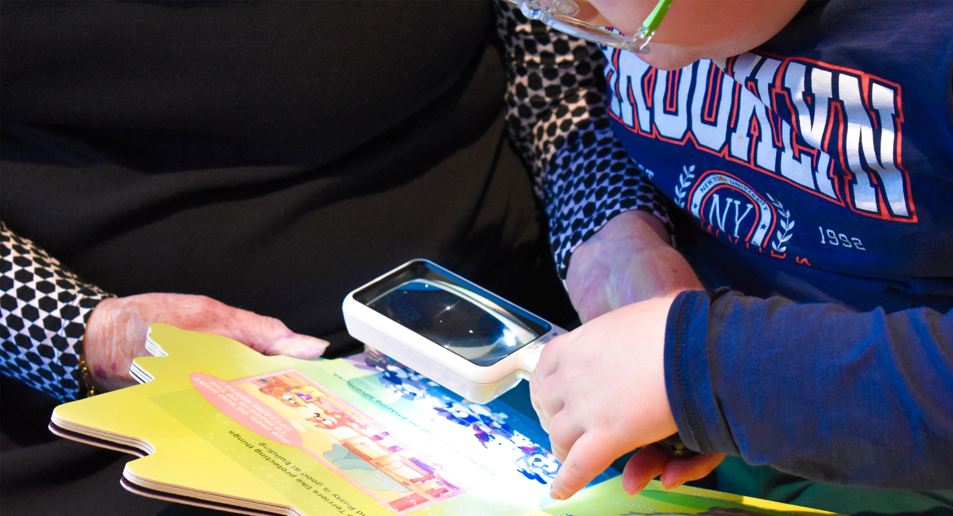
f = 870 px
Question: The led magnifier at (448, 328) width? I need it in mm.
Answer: approximately 60 millimeters

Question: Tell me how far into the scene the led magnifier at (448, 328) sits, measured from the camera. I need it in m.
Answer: approximately 0.503 meters

